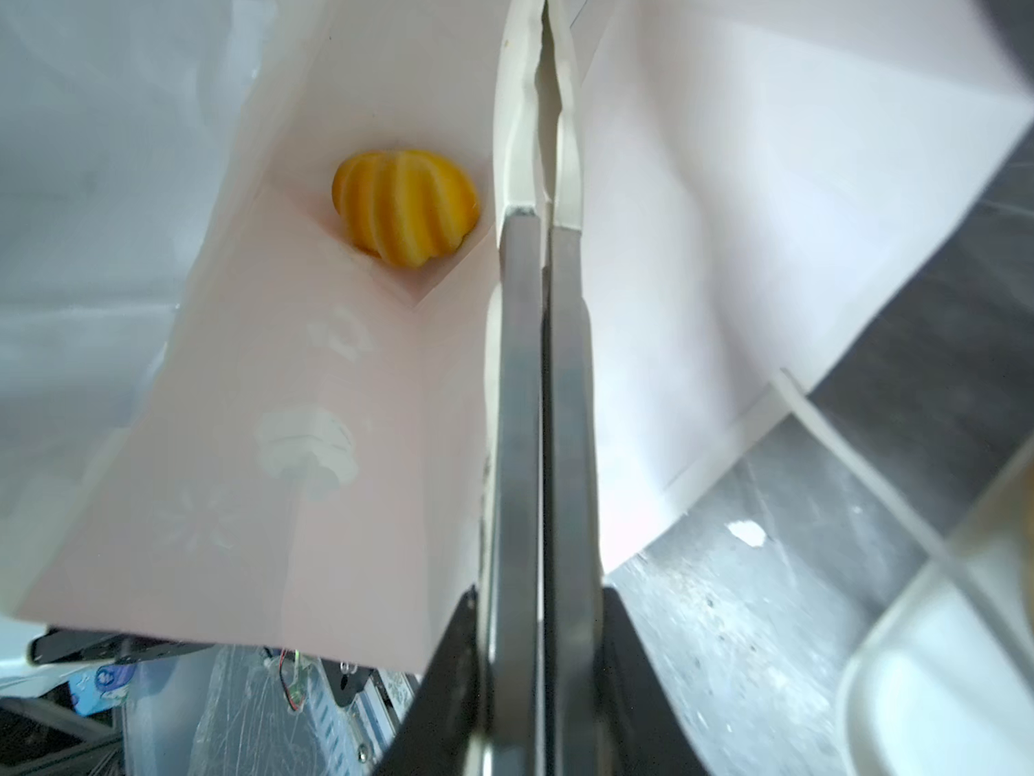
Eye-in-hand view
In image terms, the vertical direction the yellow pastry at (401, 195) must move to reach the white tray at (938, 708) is down.
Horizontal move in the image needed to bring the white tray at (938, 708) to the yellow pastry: left.
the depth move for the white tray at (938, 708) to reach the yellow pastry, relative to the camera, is farther
